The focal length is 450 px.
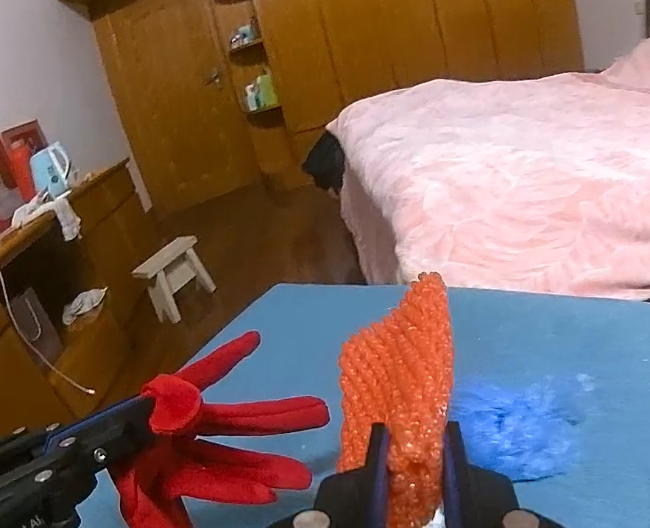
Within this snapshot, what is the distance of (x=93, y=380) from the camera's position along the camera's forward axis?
4.461ft

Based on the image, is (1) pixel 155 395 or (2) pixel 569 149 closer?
(1) pixel 155 395

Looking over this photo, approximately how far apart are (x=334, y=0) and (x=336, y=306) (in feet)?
9.091

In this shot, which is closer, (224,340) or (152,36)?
(224,340)

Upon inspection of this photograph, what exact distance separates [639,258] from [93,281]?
180.7 centimetres

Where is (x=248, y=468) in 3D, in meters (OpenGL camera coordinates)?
(-0.037, -0.088, -0.183)

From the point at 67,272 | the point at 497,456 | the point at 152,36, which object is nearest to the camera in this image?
the point at 497,456

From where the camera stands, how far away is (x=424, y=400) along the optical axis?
0.134 meters

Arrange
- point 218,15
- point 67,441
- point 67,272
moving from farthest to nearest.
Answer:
point 218,15 > point 67,272 > point 67,441

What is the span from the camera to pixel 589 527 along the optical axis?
0.670ft

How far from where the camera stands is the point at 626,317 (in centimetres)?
35.7

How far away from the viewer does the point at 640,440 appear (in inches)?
9.47

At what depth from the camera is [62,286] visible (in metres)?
1.621

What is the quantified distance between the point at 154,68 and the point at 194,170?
94.4 centimetres

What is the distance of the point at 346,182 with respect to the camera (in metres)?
1.747

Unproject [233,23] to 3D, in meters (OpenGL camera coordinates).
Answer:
(-0.720, 1.723, -2.875)

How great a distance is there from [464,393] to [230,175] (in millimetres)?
3559

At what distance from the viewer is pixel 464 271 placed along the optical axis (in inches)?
21.55

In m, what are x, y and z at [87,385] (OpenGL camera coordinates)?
(-0.808, -0.363, -1.321)

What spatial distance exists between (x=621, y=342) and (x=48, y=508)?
1.355 feet

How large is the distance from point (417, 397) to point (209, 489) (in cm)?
10.3

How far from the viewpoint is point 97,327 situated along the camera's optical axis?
148.9cm

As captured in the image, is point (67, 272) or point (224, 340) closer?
point (224, 340)
